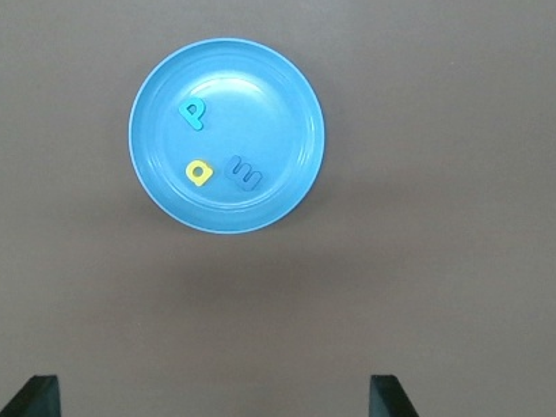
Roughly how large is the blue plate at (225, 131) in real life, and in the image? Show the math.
Physical span ≈ 19.6 cm
Edges: (226, 38), (226, 232)
Span in the image = 232 - 38 = 194 px
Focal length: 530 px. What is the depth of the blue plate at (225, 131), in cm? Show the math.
Distance = focal length · physical span / span in the image = 530 · 19.6 / 194 = 53.5 cm
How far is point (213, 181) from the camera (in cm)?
55.5
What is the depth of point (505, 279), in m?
0.580
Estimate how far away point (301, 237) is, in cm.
57.4
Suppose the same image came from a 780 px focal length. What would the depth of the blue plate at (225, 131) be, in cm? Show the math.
Distance = focal length · physical span / span in the image = 780 · 19.6 / 194 = 78.8 cm
